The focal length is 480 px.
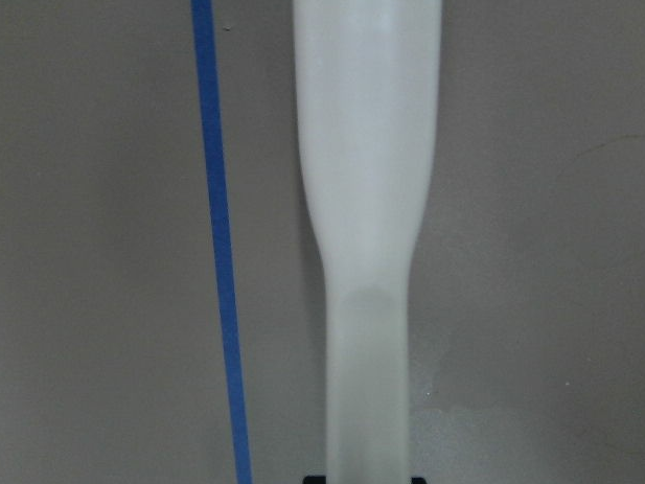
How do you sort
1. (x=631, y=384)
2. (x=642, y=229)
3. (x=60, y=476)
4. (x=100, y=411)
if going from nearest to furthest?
(x=642, y=229)
(x=631, y=384)
(x=100, y=411)
(x=60, y=476)

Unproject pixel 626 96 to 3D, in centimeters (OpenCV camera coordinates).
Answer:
(14.4, -6.9, 22.8)

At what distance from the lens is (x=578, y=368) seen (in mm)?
280

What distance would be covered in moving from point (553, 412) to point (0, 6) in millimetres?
371

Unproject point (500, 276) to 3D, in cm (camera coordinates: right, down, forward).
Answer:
(9.7, 1.9, 26.4)

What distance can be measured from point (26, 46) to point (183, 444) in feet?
0.821

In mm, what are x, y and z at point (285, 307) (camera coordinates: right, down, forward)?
(-21, 38, 279)

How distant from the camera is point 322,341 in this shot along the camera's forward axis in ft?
0.936

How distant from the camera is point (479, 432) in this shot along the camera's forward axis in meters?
0.300

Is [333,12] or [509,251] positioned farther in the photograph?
[509,251]

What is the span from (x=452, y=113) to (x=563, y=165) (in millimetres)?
63

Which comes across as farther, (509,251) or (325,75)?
(509,251)

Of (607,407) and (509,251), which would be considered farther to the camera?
(607,407)

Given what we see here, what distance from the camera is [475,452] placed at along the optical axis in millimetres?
305

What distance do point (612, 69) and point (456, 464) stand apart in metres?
0.244

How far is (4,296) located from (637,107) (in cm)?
35.9

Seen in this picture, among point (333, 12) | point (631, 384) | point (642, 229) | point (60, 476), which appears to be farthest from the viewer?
point (60, 476)

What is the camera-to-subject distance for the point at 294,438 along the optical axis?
31.1cm

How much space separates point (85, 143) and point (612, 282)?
291mm

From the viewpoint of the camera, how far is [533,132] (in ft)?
0.776

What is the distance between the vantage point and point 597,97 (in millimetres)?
229

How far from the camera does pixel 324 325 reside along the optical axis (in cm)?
28.2

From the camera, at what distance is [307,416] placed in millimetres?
305
